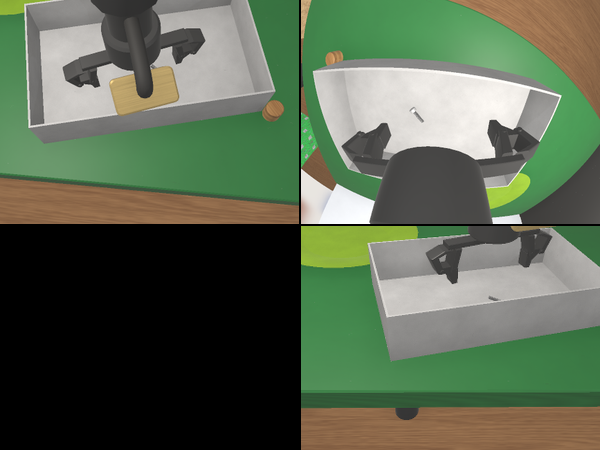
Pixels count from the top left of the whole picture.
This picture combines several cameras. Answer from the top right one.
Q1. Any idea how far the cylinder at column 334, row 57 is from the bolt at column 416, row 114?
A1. 0.154 m.

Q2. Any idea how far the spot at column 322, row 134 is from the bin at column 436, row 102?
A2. 0.317 m.

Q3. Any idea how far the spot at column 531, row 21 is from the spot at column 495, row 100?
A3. 1.081 m.

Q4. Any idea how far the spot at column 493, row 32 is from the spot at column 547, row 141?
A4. 0.253 m.

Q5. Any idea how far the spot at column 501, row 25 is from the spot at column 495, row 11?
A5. 0.903 m.

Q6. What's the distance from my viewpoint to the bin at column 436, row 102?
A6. 0.183 m.

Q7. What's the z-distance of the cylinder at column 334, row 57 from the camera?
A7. 0.123 m.

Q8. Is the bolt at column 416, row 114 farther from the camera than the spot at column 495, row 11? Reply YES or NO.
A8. NO.

